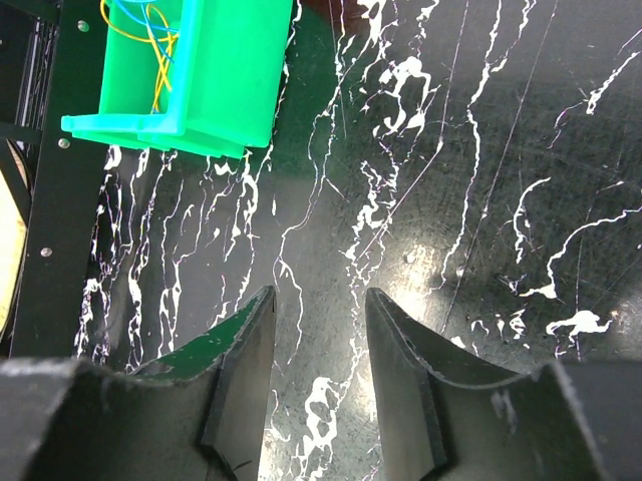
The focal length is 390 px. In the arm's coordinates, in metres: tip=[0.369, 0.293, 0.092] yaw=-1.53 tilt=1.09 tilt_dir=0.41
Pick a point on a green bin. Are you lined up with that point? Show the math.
Green bin: at (226, 69)
Where the gripper would land, going straight down: (403, 291)
Error right in the picture ≈ -0.078 m
Error up in the picture ≈ 0.125 m
Picture right, in the arm's axes = (cos(yaw), sin(yaw)) = (cos(-1.53), sin(-1.53)) = (0.041, -0.999)
Picture up, in the arm's axes = (-sin(yaw), cos(yaw)) = (0.999, 0.041)
Move = error right * picture right + error up * picture up = -0.078 * (0.041, -0.999) + 0.125 * (0.999, 0.041) = (0.122, 0.083) m
Target = tip + move = (0.369, 0.293) + (0.122, 0.083) = (0.491, 0.376) m
Distance to move = sqrt(0.122^2 + 0.083^2) = 0.148 m
Lined up (within 0.02 m)? 0.148 >= 0.02, so no
